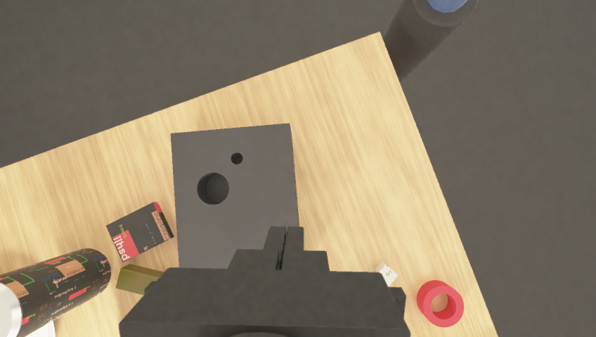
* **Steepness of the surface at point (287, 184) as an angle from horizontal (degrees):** 0
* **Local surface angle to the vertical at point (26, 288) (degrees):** 0
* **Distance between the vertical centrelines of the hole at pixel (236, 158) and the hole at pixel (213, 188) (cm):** 4.2
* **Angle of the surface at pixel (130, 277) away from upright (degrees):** 90
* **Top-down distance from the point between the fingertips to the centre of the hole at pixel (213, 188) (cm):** 9.0
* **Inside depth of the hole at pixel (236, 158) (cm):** 2.0
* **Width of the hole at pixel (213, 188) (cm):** 3.6
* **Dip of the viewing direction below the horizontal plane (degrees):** 88
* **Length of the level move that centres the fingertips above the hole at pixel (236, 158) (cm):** 8.4
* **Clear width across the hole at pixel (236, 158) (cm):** 1.3
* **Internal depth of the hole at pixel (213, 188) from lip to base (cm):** 2.9
